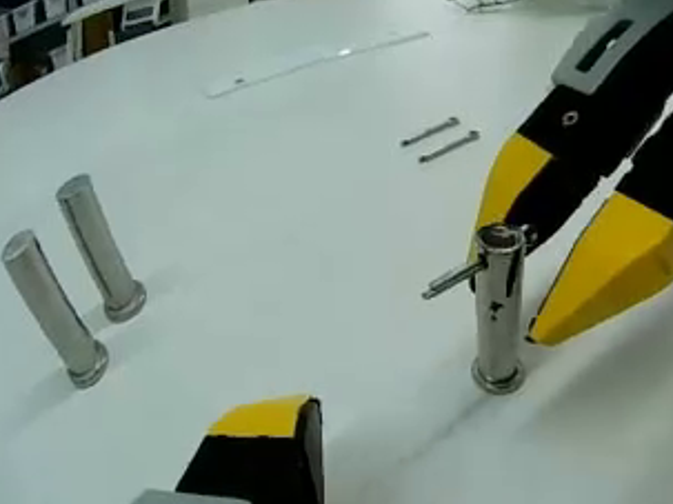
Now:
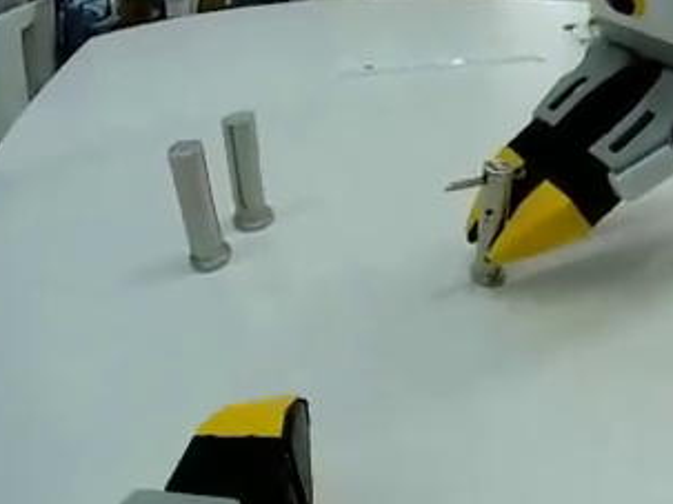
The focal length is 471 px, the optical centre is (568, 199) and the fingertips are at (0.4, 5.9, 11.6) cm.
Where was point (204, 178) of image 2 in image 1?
[47, 274]
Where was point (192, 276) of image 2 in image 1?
[70, 396]
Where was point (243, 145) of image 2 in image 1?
[85, 219]
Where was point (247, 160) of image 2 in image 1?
[95, 236]
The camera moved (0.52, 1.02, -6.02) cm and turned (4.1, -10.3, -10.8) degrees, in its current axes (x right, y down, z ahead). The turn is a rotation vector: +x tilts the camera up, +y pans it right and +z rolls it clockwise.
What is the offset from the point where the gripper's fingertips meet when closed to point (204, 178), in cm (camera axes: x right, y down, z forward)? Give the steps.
Same point in image 1: (47, 274)
Lens distortion: too large to triangulate
Depth ≈ 17.5 cm
Right of the camera ≈ -17.4 cm
Down from the camera ≈ -1.0 cm
From the fingertips = (right, down, depth) - fingertips = (-17.4, -1.0, 17.5) - (0.4, 5.9, 11.6) = (-17.8, -6.9, 5.9) cm
Between the fingers? no
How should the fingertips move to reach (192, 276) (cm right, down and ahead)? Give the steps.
Same point in image 1: (70, 396)
Lens distortion: too large to triangulate
Depth ≈ 18.2 cm
Right of the camera ≈ -19.3 cm
Down from the camera ≈ 3.9 cm
From the fingertips = (right, down, depth) - fingertips = (-19.3, 3.9, 18.2) - (0.4, 5.9, 11.6) = (-19.7, -2.0, 6.6) cm
Between the fingers? no
